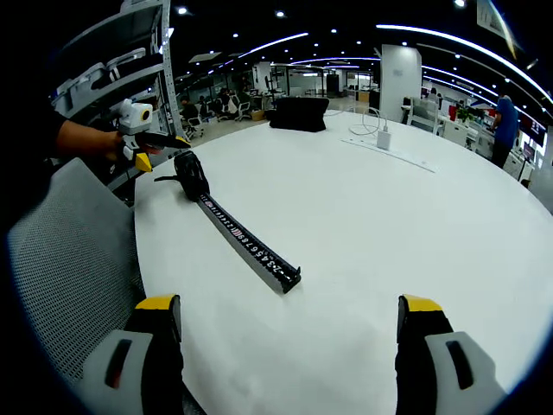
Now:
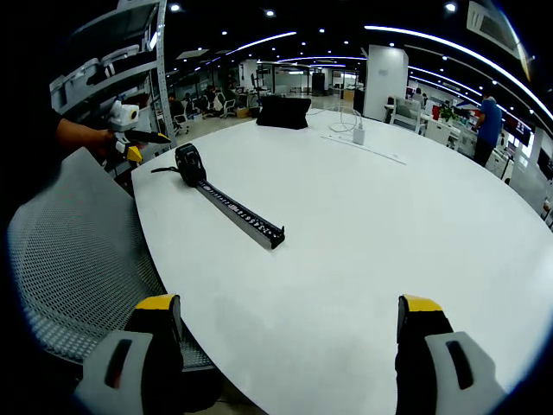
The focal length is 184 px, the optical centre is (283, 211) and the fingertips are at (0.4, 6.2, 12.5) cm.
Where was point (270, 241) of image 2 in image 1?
[278, 278]
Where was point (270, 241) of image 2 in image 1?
[278, 278]
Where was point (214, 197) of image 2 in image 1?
[216, 216]
